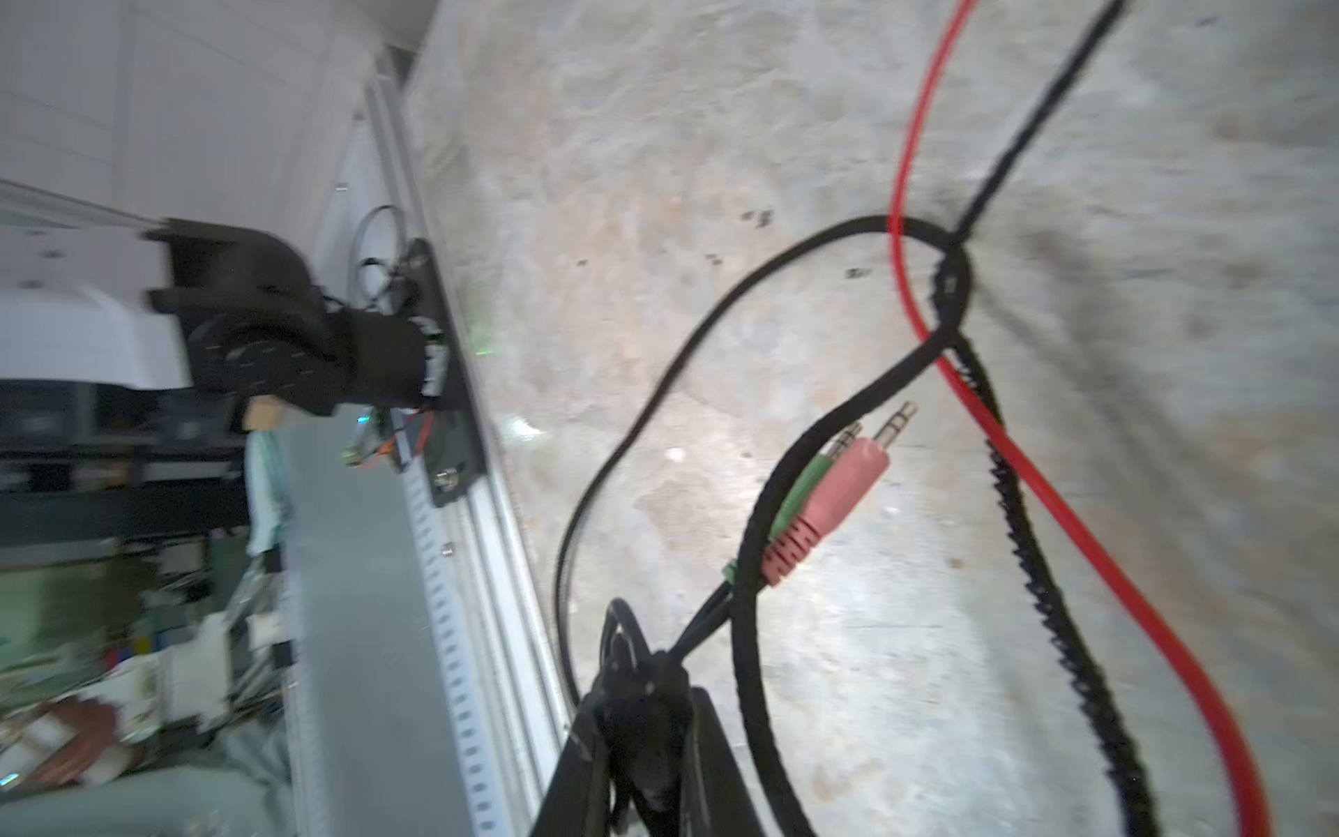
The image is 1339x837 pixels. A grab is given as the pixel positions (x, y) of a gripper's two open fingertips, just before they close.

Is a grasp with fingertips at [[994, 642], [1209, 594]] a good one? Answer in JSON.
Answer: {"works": false, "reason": "slips"}

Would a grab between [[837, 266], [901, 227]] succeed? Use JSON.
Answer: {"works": false, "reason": "misses"}

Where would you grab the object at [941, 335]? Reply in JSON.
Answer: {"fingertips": [[908, 420], [984, 386]]}

